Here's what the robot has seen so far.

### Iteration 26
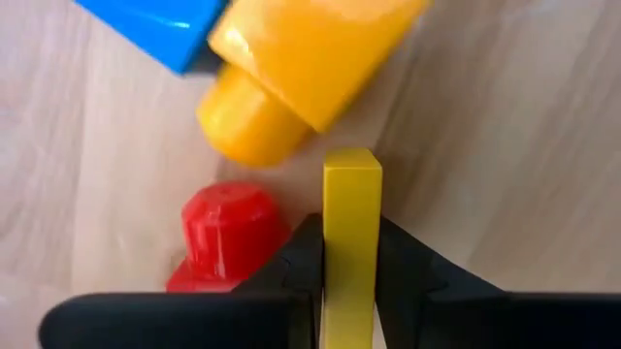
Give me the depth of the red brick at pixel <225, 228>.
9 cm.
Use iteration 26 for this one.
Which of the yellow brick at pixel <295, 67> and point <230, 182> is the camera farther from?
Point <230, 182>.
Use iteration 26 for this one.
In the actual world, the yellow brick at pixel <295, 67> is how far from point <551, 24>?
8 cm.

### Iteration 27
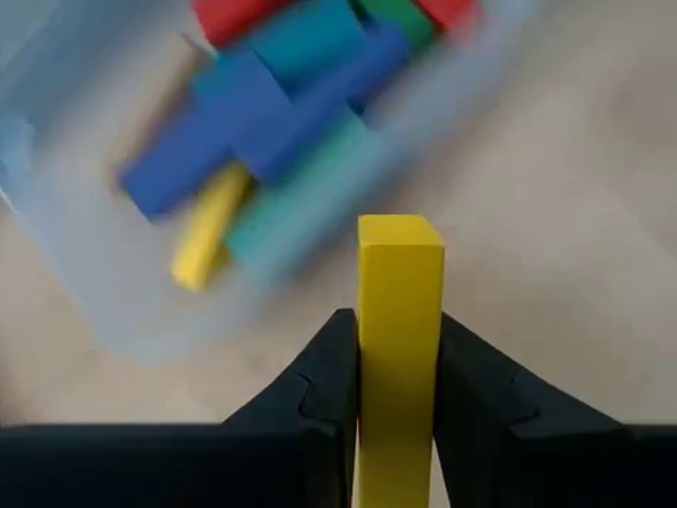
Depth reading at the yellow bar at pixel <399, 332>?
8 cm.

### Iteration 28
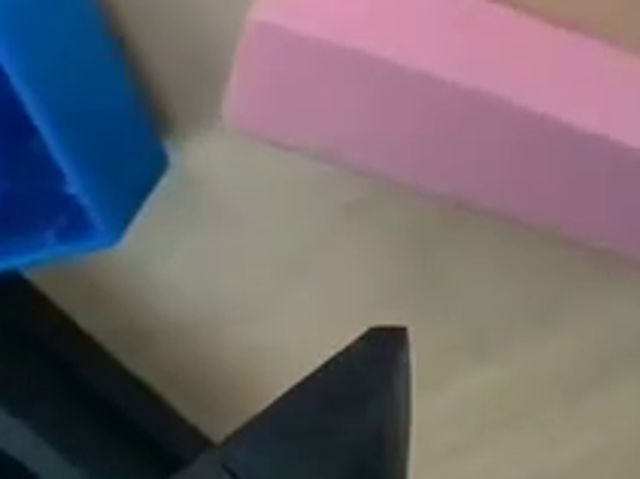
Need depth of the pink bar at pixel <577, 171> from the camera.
10 cm.
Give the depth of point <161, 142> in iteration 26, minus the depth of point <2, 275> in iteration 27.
-15 cm.

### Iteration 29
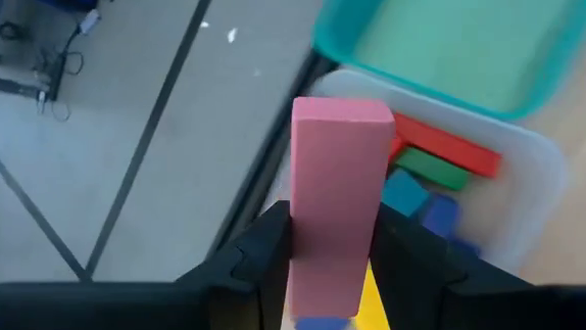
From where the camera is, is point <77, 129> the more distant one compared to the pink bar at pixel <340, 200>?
Yes.
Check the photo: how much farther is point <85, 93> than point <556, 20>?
163 cm.
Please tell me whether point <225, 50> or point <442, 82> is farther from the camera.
Point <225, 50>.
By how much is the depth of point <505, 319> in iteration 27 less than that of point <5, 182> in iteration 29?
202 cm.
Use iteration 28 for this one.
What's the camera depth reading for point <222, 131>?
13 cm.

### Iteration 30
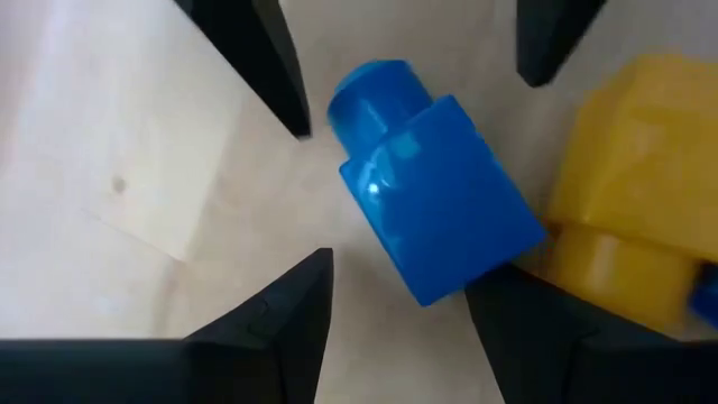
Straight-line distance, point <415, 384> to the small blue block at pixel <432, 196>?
6 cm.
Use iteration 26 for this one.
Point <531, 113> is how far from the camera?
10 cm.
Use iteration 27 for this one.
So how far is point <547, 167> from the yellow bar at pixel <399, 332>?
13 cm.
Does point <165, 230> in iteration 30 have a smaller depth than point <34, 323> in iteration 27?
Yes.
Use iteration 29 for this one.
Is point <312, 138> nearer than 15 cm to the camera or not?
Yes.
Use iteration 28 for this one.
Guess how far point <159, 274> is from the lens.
15 cm.
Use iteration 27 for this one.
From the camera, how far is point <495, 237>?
18 cm.
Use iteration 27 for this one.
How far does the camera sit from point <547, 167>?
18 cm.
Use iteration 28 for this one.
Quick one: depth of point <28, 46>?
11 cm.
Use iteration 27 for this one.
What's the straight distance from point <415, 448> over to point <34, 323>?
24 cm.
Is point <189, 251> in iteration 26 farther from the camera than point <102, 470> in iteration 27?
Yes.
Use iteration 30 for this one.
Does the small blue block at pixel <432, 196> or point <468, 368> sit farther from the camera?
Point <468, 368>.
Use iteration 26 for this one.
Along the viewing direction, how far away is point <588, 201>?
10 cm.
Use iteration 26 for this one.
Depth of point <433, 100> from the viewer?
10 cm.
